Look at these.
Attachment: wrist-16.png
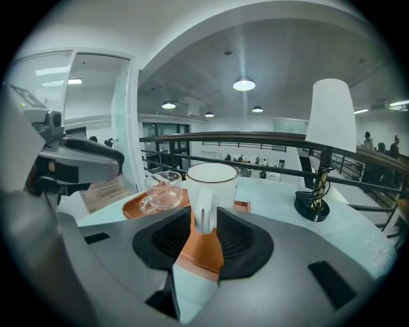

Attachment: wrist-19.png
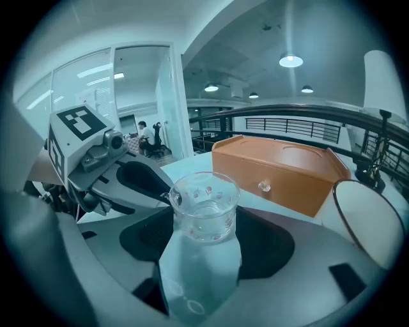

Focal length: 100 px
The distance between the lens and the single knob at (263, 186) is 0.14 meters.
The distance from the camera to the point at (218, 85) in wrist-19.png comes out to 3.42 meters.
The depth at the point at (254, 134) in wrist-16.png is 0.55 meters.
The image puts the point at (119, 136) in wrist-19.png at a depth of 0.10 meters.
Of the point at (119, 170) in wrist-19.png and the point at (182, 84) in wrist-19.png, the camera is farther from the point at (182, 84) in wrist-19.png.
